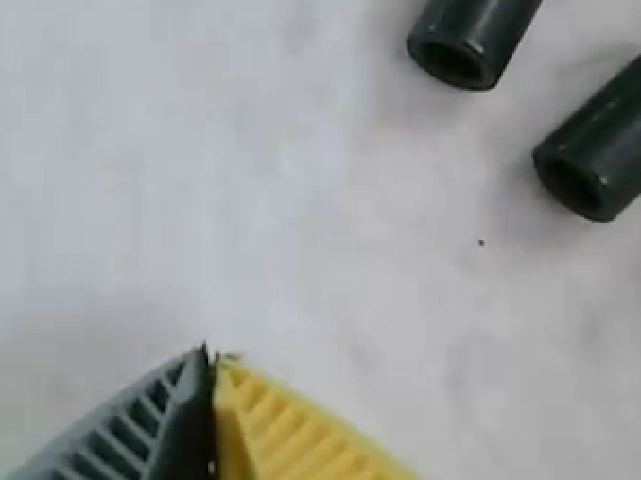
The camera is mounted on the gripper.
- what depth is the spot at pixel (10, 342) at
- 14.8 cm.
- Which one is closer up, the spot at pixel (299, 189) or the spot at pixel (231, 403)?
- The spot at pixel (231, 403).
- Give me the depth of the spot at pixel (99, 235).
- 15.2 cm.
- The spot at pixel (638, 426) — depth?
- 15.0 cm.
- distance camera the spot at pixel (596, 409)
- 15.0 cm.
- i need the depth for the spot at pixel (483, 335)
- 15.1 cm.
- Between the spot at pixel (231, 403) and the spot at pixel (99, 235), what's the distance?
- 5.2 cm.
